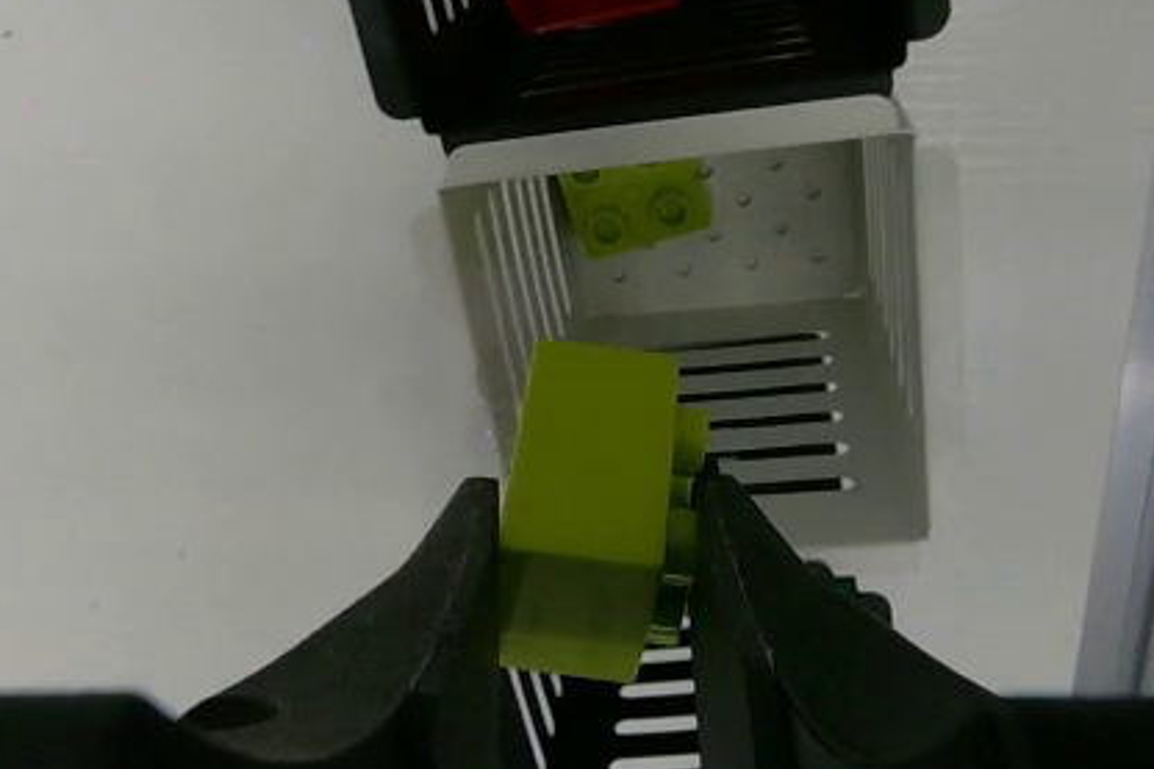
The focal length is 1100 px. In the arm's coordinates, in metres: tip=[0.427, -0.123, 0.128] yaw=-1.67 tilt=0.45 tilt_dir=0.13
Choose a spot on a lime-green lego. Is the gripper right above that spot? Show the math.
Lime-green lego: at (595, 514)
Going straight down, the gripper lands at: (598, 492)
Gap right in the image ~ 0.001 m
Gap up in the image ~ 0.005 m (measured parallel to the ground, though from here the point appears below the landing spot)
Image right, in the arm's axes = (cos(yaw), sin(yaw)) = (cos(-1.67), sin(-1.67)) = (-0.099, -0.995)
Image up, in the arm's axes = (-sin(yaw), cos(yaw)) = (0.995, -0.099)
Move = gap right * image right + gap up * image up = 0.001 * (-0.099, -0.995) + 0.005 * (0.995, -0.099) = (0.005, -0.001) m
Target = tip + move = (0.427, -0.123) + (0.005, -0.001) = (0.432, -0.124) m
Distance to move = sqrt(0.005**2 + (-0.001)**2) = 0.005 m
Lined up (within 0.02 m)? 0.005 < 0.02, so yes
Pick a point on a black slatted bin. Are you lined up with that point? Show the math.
Black slatted bin: at (453, 68)
Going straight down, the gripper lands at: (598, 492)
Gap right in the image ~ -0.029 m
Gap up in the image ~ 0.046 m
Image right, in the arm's axes = (cos(yaw), sin(yaw)) = (cos(-1.67), sin(-1.67)) = (-0.099, -0.995)
Image up, in the arm's axes = (-sin(yaw), cos(yaw)) = (0.995, -0.099)
Move = gap right * image right + gap up * image up = -0.029 * (-0.099, -0.995) + 0.046 * (0.995, -0.099) = (0.049, 0.024) m
Target = tip + move = (0.427, -0.123) + (0.049, 0.024) = (0.476, -0.099) m
Distance to move = sqrt(0.049**2 + 0.024**2) = 0.055 m
Lined up (within 0.02 m)? 0.055 >= 0.02, so no
